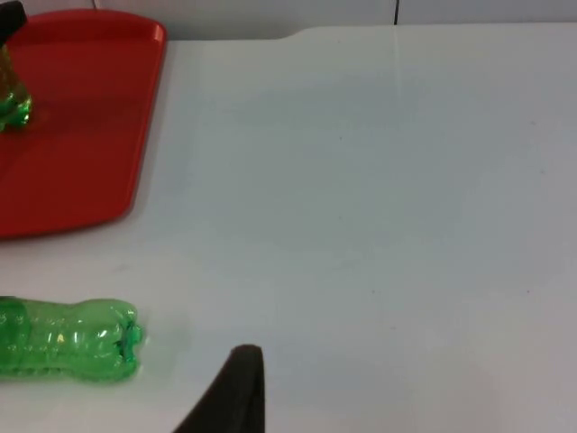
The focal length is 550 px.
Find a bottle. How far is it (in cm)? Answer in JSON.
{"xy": [85, 340], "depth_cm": 39.7}
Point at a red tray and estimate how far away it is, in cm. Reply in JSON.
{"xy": [88, 65], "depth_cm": 69.2}
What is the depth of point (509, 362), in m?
0.412
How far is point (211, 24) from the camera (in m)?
0.733
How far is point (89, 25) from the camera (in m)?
0.719
